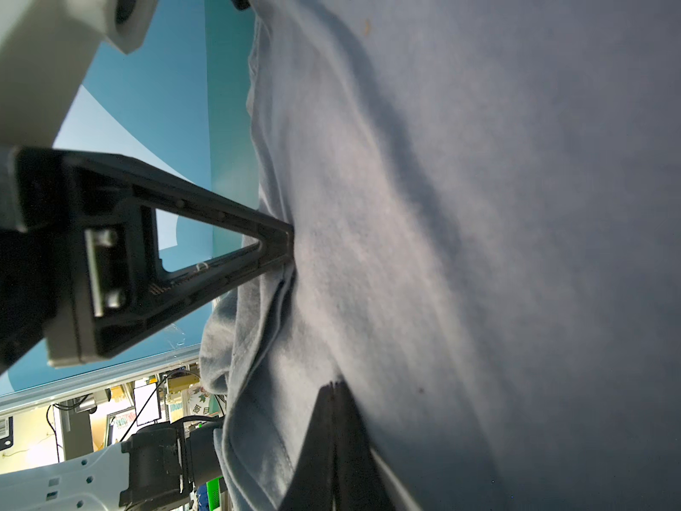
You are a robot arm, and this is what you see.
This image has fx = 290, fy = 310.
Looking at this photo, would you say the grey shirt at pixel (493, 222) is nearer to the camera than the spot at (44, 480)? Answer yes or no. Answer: yes
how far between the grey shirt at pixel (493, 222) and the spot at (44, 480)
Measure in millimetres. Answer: 463
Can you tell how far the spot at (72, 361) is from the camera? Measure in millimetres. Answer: 77
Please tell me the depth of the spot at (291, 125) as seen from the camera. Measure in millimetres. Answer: 100
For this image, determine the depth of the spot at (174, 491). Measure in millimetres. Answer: 343
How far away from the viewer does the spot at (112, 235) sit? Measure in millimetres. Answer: 81
